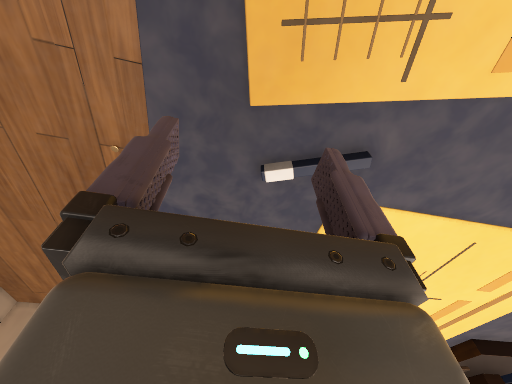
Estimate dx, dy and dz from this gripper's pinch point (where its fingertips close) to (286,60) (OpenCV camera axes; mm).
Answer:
(35, -110, 82)

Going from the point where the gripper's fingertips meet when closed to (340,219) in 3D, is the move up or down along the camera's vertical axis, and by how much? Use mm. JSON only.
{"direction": "down", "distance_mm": 41}

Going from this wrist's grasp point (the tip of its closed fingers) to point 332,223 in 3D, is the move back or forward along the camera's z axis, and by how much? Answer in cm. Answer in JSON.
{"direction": "back", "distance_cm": 2.8}

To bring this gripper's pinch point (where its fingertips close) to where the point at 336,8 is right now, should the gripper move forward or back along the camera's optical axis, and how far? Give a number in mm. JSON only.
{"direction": "forward", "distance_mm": 55}

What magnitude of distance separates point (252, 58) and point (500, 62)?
0.854 ft

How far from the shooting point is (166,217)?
0.065 meters

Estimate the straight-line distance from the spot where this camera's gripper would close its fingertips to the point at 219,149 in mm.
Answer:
165

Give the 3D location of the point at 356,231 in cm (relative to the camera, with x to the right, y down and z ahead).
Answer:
(4.4, 1.7, 9.7)

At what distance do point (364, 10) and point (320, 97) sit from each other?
82 mm

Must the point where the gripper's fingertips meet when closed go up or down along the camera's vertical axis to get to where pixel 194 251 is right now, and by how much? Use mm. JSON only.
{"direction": "down", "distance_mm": 43}

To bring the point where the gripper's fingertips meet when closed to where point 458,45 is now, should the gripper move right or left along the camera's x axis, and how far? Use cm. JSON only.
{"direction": "right", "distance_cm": 20.7}

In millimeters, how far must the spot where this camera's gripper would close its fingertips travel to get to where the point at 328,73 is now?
158

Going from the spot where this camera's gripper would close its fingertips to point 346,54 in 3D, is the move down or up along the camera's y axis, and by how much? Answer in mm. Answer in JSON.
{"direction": "up", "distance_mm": 114}

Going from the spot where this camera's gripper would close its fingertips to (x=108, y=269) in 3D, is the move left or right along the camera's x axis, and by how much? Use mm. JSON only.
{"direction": "left", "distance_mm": 31}

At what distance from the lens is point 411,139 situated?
0.297 m

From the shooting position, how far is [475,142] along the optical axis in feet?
0.985

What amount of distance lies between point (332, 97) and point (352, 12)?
0.251 feet

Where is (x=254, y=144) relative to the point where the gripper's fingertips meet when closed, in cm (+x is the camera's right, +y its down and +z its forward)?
(0.1, -3.7, 15.0)

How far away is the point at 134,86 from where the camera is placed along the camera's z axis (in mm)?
927

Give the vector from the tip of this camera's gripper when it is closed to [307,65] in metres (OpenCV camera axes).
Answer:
(0.057, -0.107, 0.085)
